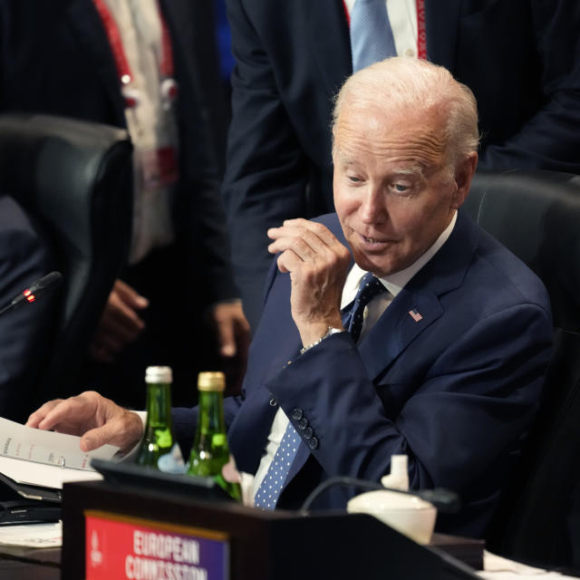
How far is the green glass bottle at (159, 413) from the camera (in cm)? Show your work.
Edge pixels: (170, 367), (160, 470)
Actual span parallel to the image plane ≈ 10.4 cm
Span in the image = √((170 - 160)² + (470 - 367)²) = 103 px
Focal length ≈ 7140 px
Depth = focal length × actual span / span in the image = 7140 × 10.4 / 103 = 720.9 cm
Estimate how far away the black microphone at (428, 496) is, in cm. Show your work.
Edge pixels: (307, 497), (457, 496)
Actual span parallel to the image plane ≈ 14.5 cm
Span in the image = √((457 - 307)² + (497 - 496)²) = 150 px
Depth = focal length × actual span / span in the image = 7140 × 14.5 / 150 = 690.2 cm
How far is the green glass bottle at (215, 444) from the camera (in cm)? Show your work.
Edge pixels: (215, 371), (234, 500)
Actual span parallel to the image plane ≈ 13.0 cm
Span in the image = √((234 - 215)² + (500 - 371)²) = 130 px
Depth = focal length × actual span / span in the image = 7140 × 13.0 / 130 = 714.0 cm
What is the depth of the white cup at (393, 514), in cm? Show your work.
Edge pixels: (350, 499), (432, 535)
Actual span parallel to the image plane ≈ 8.6 cm
Span in the image = √((432 - 350)² + (535 - 499)²) = 90 px
Depth = focal length × actual span / span in the image = 7140 × 8.6 / 90 = 682.3 cm
